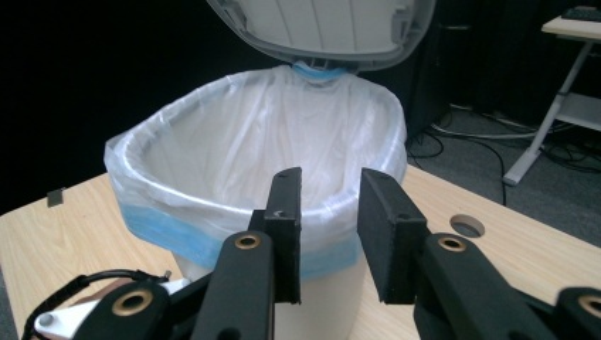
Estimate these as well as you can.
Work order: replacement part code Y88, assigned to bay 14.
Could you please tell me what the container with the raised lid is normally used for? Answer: It is normally used for collecting rubbish.
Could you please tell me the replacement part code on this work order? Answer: Y88
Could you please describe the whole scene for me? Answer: An open bin with a translucent white and blue liner stands by a light wood surface, with its grey lid raised. Black gripper jaws reach in from the bottom of the view. Behind them are a dark backdrop, a grey floor with loose cables, and part of a white-legged desk.
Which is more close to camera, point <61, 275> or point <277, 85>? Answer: Point <277, 85> is the nearer one.
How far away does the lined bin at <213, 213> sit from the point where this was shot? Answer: Around 16.1 cm.
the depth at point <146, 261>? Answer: Maybe 42.0 cm.
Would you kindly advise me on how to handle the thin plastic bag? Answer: Hold it gently by its folded rim and keep sharp edges away so that it does not tear.
